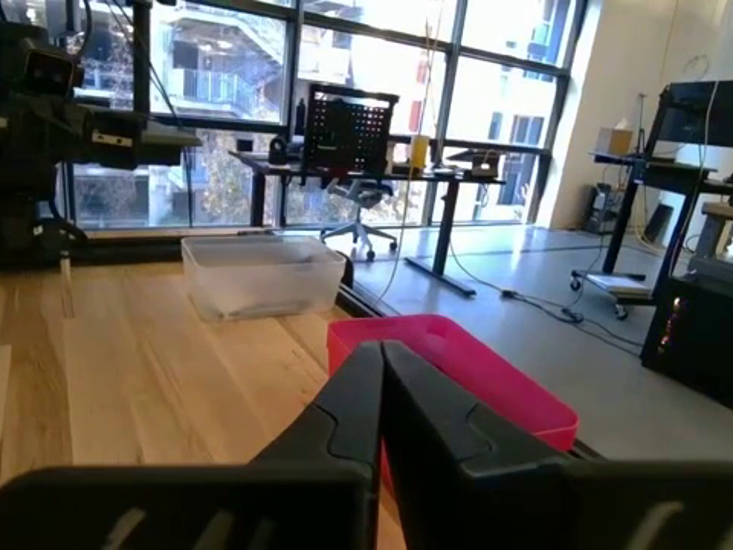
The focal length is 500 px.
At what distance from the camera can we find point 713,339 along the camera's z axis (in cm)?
240.7

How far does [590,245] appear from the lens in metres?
5.248

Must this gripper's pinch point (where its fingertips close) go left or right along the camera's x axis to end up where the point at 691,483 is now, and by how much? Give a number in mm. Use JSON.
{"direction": "right", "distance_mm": 19}

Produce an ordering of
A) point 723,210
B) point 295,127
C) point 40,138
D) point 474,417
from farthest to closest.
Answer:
point 295,127 > point 723,210 > point 40,138 > point 474,417

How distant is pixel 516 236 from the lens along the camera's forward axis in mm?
5171

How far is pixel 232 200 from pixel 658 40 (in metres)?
4.569

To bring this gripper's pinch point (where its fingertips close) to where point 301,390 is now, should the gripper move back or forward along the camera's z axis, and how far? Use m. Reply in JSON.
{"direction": "forward", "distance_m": 0.341}

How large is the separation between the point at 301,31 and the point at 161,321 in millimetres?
3576

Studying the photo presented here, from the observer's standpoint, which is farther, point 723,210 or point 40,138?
point 723,210

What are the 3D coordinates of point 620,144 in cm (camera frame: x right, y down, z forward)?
(161.5, -83.3, 324.0)

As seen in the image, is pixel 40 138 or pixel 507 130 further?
pixel 507 130

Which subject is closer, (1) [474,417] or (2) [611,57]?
(1) [474,417]

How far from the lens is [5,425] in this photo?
345mm

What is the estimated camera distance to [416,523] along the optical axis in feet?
0.253

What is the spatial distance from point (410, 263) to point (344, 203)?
747 millimetres

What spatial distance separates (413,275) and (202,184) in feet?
5.415

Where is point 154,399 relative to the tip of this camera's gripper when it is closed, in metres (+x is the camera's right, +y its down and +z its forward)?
(-0.182, 0.086, 0.295)

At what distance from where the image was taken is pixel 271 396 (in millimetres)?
435

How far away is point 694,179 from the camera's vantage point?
2.917 metres

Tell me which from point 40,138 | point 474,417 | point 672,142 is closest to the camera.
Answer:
point 474,417

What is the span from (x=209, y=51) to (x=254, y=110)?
484mm

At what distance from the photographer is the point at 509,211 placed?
5.295 metres

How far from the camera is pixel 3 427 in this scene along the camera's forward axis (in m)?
0.345

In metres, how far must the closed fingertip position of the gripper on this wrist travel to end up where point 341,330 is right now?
0.335

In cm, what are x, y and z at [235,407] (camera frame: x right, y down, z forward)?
(-11.1, 11.2, 41.2)

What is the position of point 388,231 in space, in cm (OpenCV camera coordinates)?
(18.0, -37.0, 424.6)

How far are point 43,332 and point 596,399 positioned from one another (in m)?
2.303
